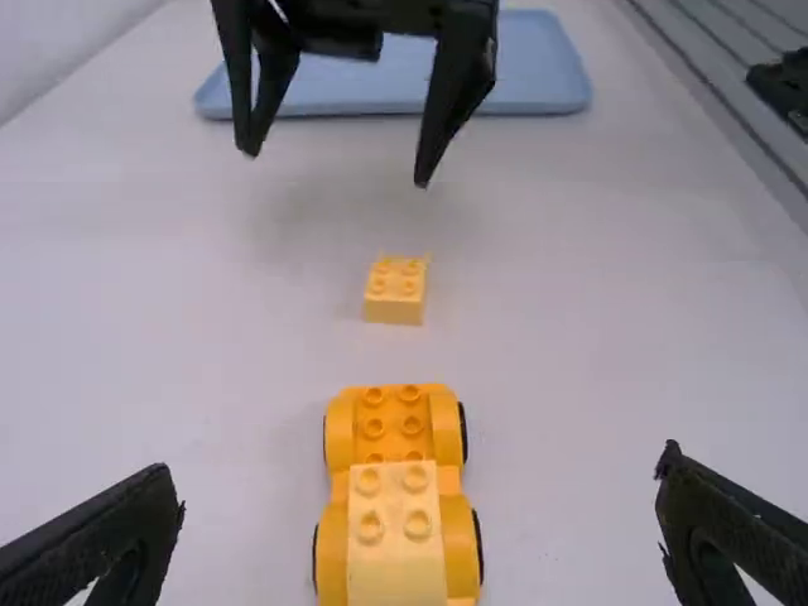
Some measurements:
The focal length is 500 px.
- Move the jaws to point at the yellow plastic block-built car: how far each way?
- Go 0 inches to the left and 3 inches down.
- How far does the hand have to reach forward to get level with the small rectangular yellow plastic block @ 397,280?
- Close to 7 inches.
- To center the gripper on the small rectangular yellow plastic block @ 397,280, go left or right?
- The small rectangular yellow plastic block @ 397,280? left.
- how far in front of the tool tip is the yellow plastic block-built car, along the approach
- Roughly 2 inches ahead of the tips.
